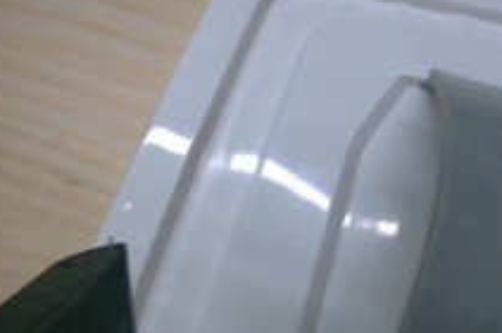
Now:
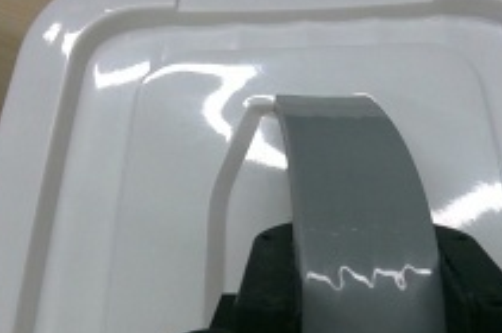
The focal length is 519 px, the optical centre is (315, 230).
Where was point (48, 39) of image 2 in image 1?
moved
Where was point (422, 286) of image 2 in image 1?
moved
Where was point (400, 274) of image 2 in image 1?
moved
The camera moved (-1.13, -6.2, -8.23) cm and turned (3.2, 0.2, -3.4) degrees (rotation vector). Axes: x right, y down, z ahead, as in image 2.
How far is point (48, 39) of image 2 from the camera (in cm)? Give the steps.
Match in image 1: it moved, so can't triangulate
Depth ~ 14.5 cm
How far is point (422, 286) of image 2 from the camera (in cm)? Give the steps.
Match in image 1: it moved, so can't triangulate
Depth ~ 7.6 cm
